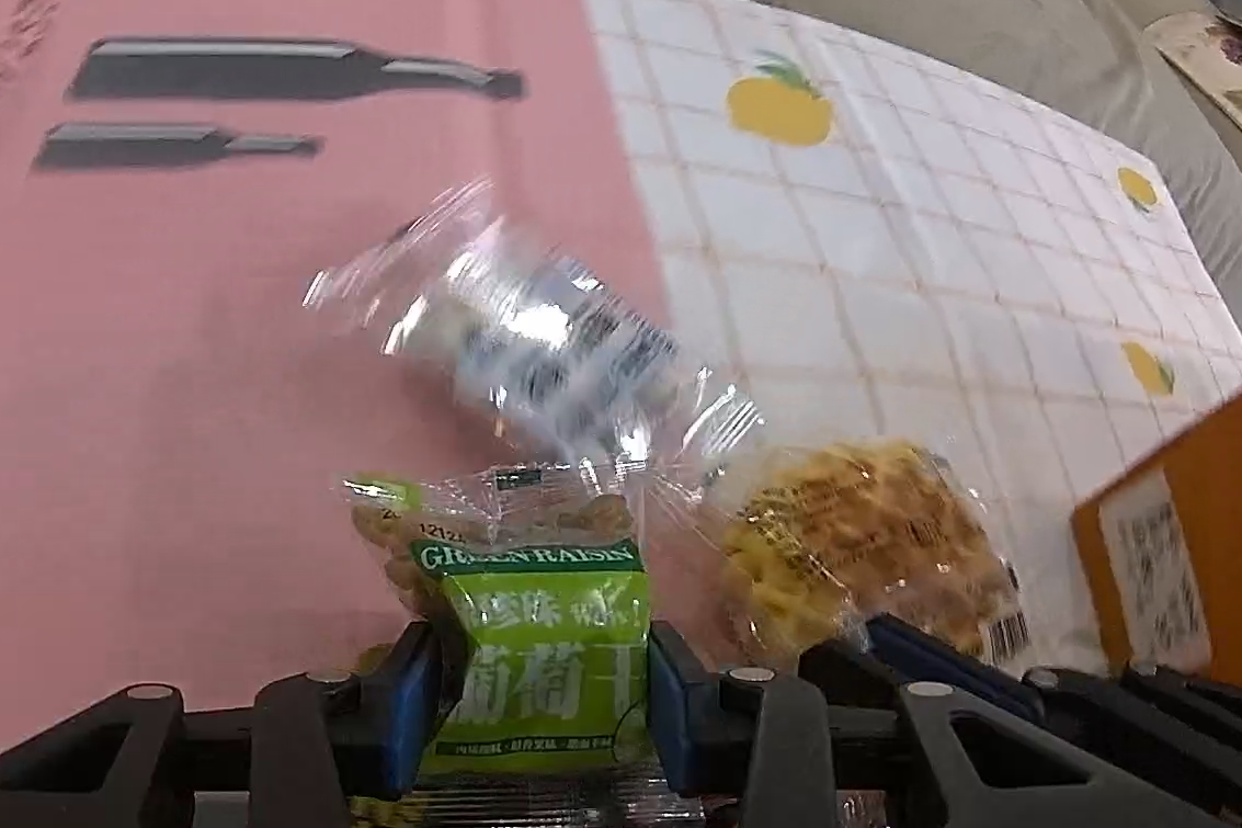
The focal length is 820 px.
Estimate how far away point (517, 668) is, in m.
0.131
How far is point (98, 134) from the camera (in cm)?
23.8
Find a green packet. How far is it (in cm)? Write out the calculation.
Pixel: (553, 619)
Opposite edges: (529, 545), (532, 771)
Size in the image = √((532 - 529)² + (771 - 545)²) = 226 px
Physical size ≈ 3.9 cm
Depth = focal length × physical size / size in the image = 820 × 3.9 / 226 = 14.2 cm
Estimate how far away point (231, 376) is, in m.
0.209
